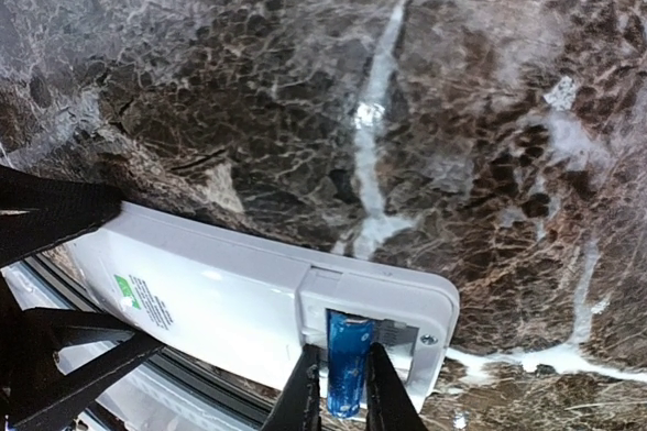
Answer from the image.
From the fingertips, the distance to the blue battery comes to 14mm.
